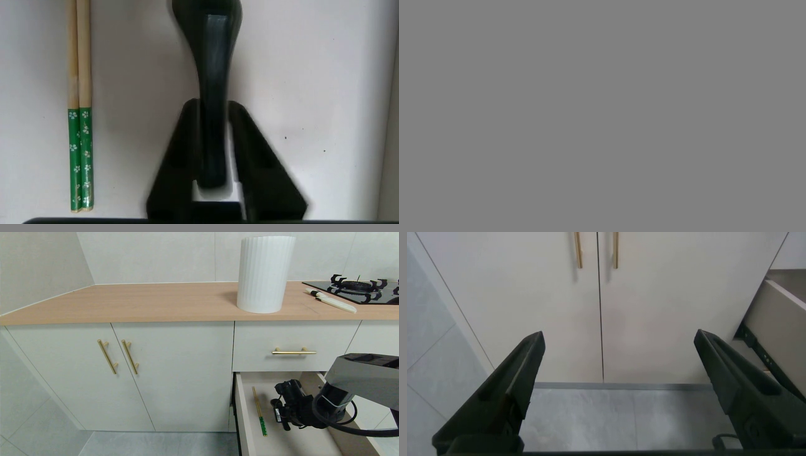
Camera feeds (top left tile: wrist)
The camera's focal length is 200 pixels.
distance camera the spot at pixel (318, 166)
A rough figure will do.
0.18 meters
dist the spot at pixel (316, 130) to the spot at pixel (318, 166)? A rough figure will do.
0.03 meters
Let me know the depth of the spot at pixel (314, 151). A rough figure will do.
0.18 meters
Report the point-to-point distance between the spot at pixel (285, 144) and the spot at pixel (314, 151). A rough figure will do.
0.03 meters
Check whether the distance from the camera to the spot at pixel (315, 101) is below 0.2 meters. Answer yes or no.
yes
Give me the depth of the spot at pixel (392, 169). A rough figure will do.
0.18 meters
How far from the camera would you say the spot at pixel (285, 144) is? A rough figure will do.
0.18 meters
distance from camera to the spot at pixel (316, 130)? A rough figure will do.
0.18 meters
